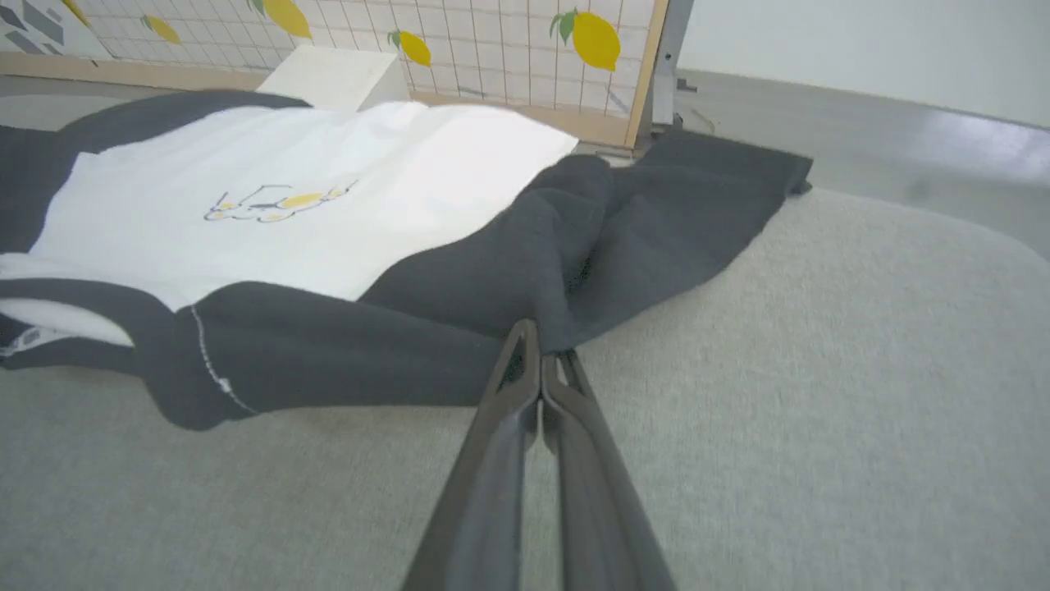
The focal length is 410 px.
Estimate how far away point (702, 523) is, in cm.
16.9
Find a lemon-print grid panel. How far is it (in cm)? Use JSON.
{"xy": [459, 48], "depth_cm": 73.7}
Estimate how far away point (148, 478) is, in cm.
18.3
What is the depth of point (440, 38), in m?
0.730
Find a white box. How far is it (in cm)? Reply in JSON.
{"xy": [337, 77], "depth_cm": 74.7}
